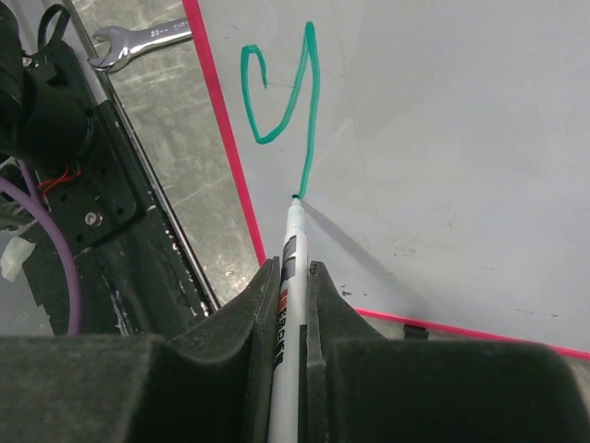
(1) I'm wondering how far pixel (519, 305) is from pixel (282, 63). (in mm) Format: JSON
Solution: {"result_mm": 163}
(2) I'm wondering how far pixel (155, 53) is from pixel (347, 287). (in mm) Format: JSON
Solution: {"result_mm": 274}
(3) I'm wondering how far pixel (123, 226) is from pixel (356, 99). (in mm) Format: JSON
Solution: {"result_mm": 243}
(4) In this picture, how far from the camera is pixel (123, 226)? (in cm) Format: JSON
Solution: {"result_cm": 32.1}
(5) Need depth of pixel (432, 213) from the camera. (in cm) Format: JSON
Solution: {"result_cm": 16.9}
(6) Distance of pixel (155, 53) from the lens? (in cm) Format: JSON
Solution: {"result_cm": 35.8}
